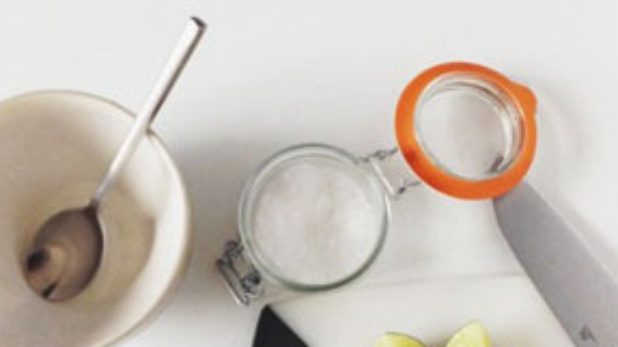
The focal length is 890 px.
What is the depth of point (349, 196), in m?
0.698
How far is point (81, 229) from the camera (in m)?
0.658
